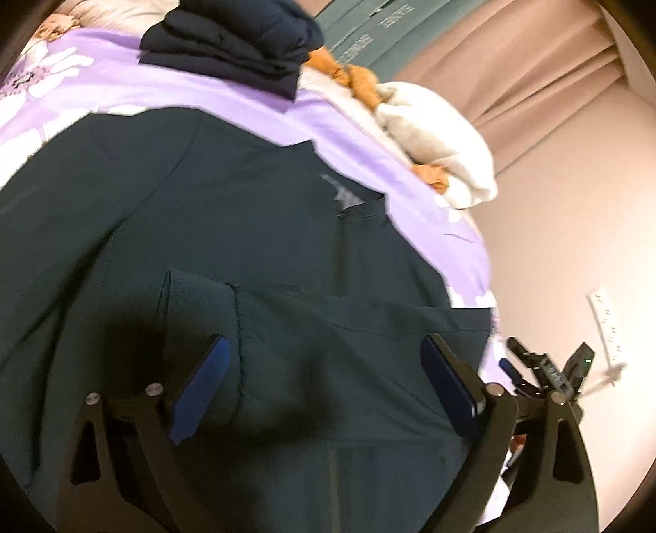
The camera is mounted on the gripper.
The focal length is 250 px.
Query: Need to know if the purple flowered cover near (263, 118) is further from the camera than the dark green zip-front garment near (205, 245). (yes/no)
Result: Yes
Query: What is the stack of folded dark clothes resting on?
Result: The folded dark clothes are on the flowered bed cover.
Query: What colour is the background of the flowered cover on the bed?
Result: Purple
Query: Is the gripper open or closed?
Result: It is open.
